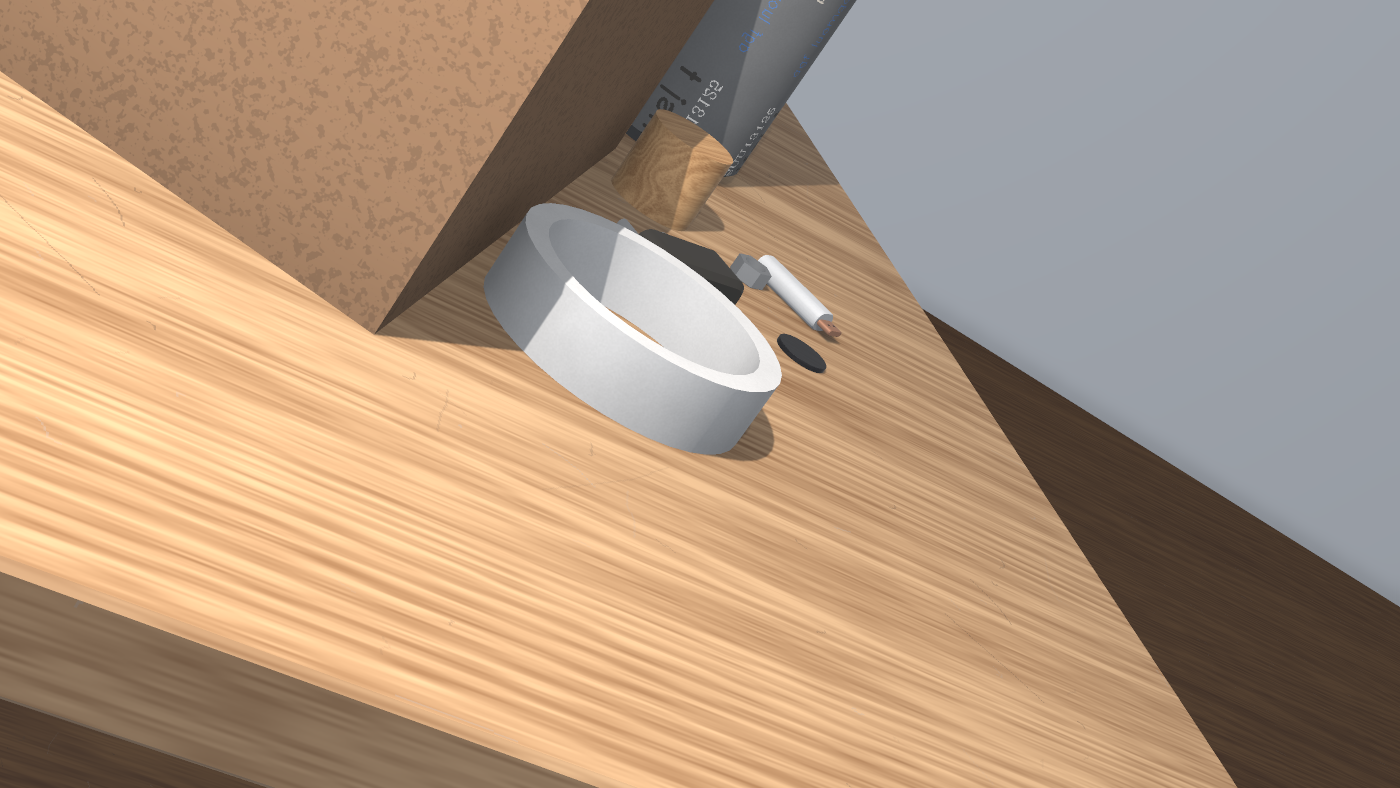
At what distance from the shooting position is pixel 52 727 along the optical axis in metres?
1.52

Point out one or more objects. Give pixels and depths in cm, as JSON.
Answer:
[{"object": "cylinder", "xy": [671, 170], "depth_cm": 80.9}]

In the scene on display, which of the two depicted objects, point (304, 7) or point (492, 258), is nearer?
point (304, 7)

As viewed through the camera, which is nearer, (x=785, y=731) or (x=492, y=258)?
(x=785, y=731)

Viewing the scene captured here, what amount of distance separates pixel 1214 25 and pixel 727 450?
10.459ft

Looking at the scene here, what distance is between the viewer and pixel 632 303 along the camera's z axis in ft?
2.32

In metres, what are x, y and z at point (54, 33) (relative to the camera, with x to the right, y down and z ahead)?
(-0.169, -0.094, 0.575)

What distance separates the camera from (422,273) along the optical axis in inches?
23.30

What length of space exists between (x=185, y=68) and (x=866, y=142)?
3.21 meters

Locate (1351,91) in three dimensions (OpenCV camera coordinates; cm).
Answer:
(110.1, -51.1, 372.0)

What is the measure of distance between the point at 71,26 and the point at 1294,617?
3294mm

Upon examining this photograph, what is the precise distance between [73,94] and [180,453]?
15.1 cm

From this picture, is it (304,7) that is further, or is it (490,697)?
(304,7)

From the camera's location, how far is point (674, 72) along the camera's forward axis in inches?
34.50

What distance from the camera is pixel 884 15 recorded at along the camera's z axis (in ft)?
11.99

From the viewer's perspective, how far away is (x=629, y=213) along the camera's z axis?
31.74 inches

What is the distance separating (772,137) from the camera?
1.04 m

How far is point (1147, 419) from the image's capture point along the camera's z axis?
3955 millimetres
